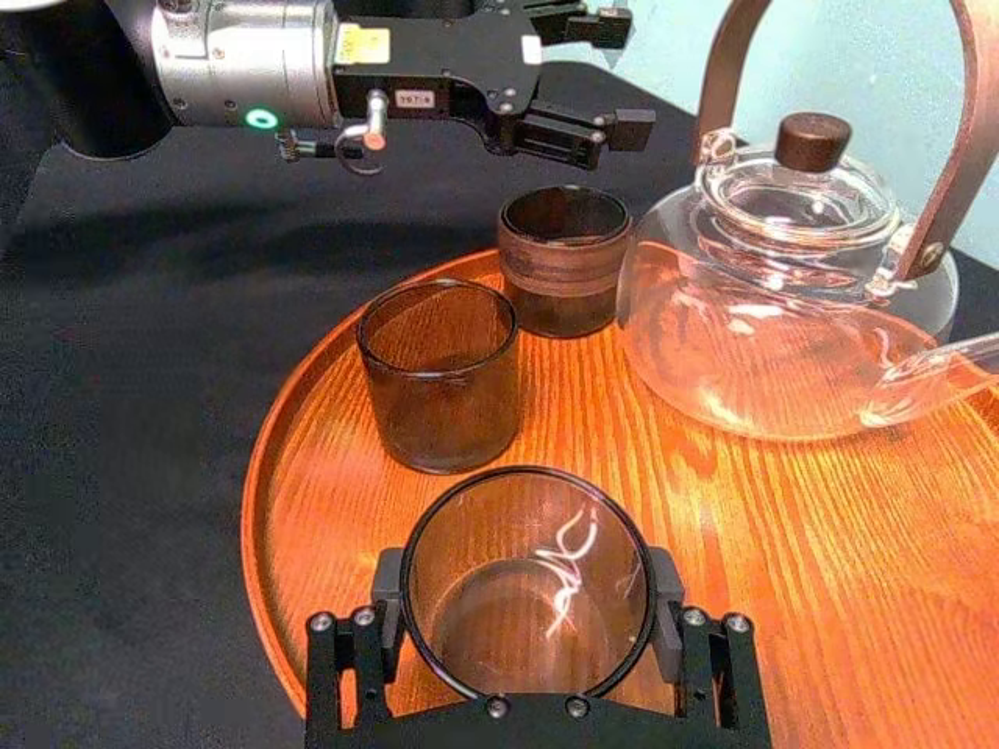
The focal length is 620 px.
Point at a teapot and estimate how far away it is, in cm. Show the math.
Position in the image: (785, 305)
Endpoints: (643, 220), (962, 220)
Span in pixels = 962 - 643 = 319 px
True span: about 12.5 cm
Depth = focal length * true span / span in pixels = 620 * 12.5 / 319 = 24.3 cm
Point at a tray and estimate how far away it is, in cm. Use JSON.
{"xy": [854, 545], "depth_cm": 23.4}
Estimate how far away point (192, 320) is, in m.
0.37
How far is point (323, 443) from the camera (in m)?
0.28
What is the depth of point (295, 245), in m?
0.44
